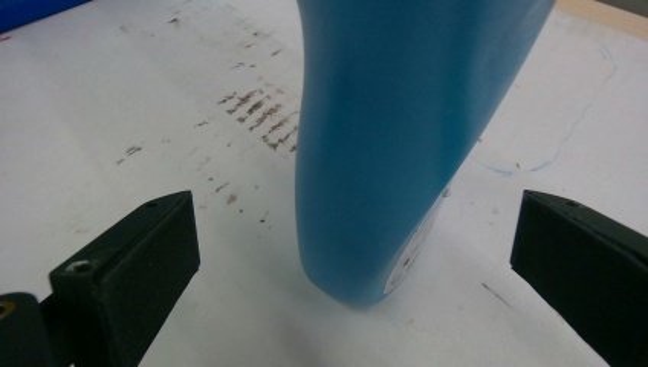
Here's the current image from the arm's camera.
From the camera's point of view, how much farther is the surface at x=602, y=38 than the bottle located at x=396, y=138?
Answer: 194 mm.
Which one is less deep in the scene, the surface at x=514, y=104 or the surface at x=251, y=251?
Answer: The surface at x=251, y=251.
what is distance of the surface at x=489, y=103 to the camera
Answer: 69 mm.
